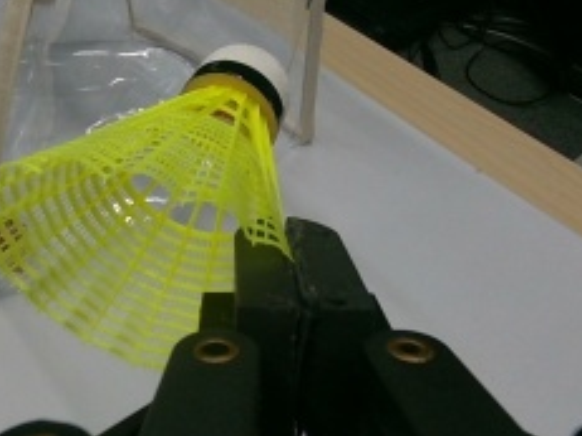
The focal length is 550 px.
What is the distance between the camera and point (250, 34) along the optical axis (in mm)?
480

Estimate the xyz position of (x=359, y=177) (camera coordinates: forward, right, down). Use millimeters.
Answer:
(379, 45, -27)

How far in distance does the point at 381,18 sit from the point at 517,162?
1.34 m

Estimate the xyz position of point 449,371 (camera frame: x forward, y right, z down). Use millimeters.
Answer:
(69, 19, 19)

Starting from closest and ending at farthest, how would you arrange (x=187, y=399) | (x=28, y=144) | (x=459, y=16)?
(x=187, y=399) → (x=28, y=144) → (x=459, y=16)

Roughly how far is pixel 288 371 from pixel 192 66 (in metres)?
0.39

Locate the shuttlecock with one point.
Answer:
[144, 218]

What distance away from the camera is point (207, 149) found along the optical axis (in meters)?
0.11

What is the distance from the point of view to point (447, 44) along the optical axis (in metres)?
1.73

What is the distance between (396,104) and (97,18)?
265 mm

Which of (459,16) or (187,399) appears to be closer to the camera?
(187,399)

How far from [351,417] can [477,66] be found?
5.705ft

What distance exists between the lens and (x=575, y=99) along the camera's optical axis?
1615 mm

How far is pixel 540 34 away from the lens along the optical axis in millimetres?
1770

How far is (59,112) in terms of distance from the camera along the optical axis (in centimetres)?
38.3

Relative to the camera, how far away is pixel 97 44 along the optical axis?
0.43 m

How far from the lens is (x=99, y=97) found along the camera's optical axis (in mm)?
398

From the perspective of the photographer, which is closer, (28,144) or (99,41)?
(28,144)
